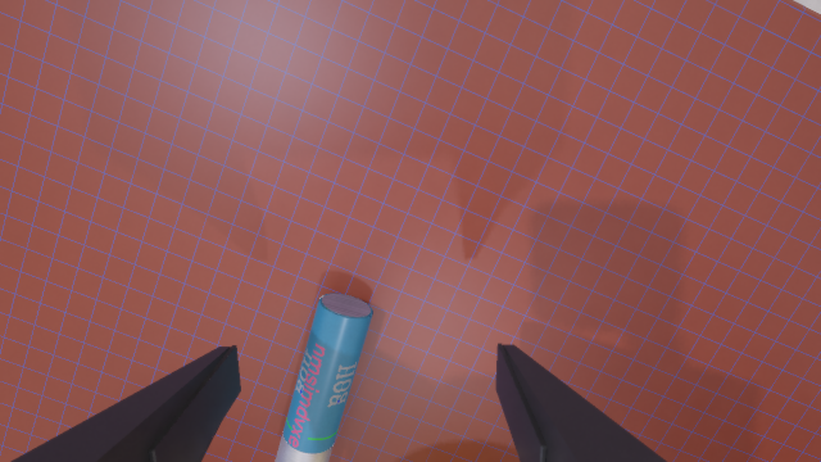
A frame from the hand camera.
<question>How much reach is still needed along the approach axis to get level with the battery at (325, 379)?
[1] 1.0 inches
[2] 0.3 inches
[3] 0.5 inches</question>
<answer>1</answer>
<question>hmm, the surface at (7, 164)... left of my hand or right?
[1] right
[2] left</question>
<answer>2</answer>
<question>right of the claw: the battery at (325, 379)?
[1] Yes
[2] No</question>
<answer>2</answer>
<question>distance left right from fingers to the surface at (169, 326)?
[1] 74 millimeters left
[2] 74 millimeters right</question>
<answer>1</answer>
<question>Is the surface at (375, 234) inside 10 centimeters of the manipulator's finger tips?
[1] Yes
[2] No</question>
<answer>1</answer>
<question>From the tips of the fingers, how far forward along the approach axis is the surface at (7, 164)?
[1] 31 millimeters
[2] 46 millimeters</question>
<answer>2</answer>
